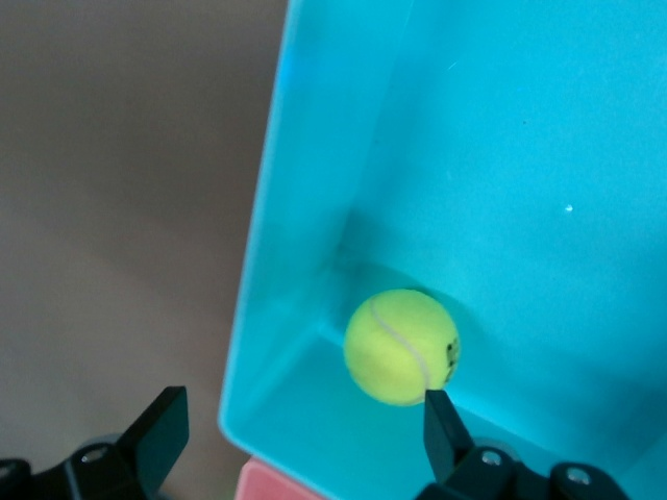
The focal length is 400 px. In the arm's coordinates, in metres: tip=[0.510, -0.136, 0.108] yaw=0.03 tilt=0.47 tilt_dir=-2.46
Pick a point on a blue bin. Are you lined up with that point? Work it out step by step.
Blue bin: at (466, 151)
Spot straight below the gripper: (358, 319)
Error right in the image ~ 0.044 m
Error up in the image ~ 0.084 m
Image right, in the arm's axes = (cos(yaw), sin(yaw)) = (cos(0.03), sin(0.03)) = (1.000, 0.030)
Image up, in the arm's axes = (-sin(yaw), cos(yaw)) = (-0.030, 1.000)
Move = error right * image right + error up * image up = 0.044 * (1.000, 0.030) + 0.084 * (-0.030, 1.000) = (0.041, 0.085) m
Goal = tip + move = (0.510, -0.136) + (0.041, 0.085) = (0.551, -0.051) m
Distance to move = sqrt(0.041**2 + 0.085**2) = 0.094 m
Lined up (within 0.02 m)? 0.094 >= 0.02, so no
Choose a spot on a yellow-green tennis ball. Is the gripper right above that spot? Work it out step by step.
Yellow-green tennis ball: at (401, 335)
Spot straight below the gripper: (358, 319)
Error right in the image ~ 0.026 m
Error up in the image ~ 0.001 m
Image right, in the arm's axes = (cos(yaw), sin(yaw)) = (cos(0.03), sin(0.03)) = (1.000, 0.030)
Image up, in the arm's axes = (-sin(yaw), cos(yaw)) = (-0.030, 1.000)
Move = error right * image right + error up * image up = 0.026 * (1.000, 0.030) + 0.001 * (-0.030, 1.000) = (0.026, 0.002) m
Goal = tip + move = (0.510, -0.136) + (0.026, 0.002) = (0.536, -0.134) m
Distance to move = sqrt(0.026**2 + 0.002**2) = 0.026 m
Lined up (within 0.02 m)? 0.026 >= 0.02, so no
